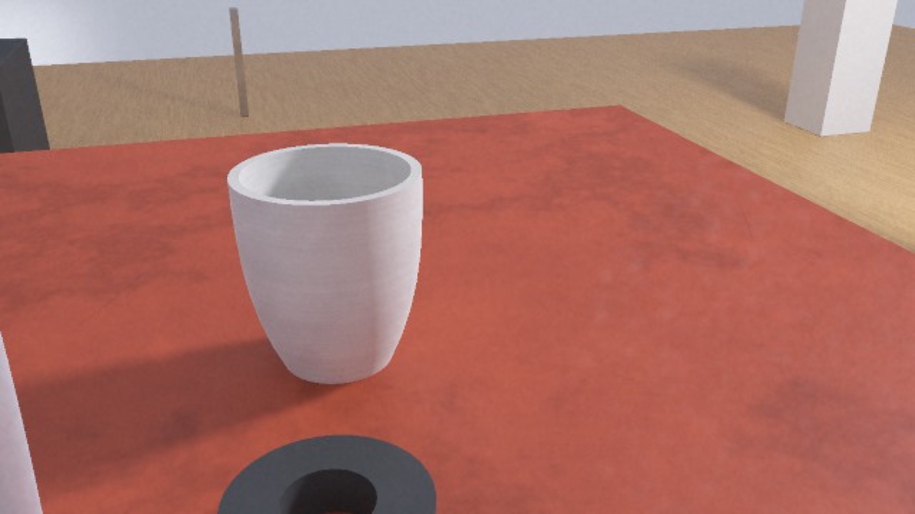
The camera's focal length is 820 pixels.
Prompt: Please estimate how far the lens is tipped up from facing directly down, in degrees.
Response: ~66 degrees

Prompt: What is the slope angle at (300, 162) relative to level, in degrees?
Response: ~90 degrees

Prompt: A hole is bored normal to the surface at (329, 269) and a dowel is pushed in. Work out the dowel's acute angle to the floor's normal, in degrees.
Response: ~86 degrees

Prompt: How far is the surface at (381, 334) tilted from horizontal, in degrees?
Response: ~74 degrees

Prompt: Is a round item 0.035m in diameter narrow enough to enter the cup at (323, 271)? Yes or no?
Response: yes

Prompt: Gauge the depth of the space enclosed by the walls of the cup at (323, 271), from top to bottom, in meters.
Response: ~0.089m

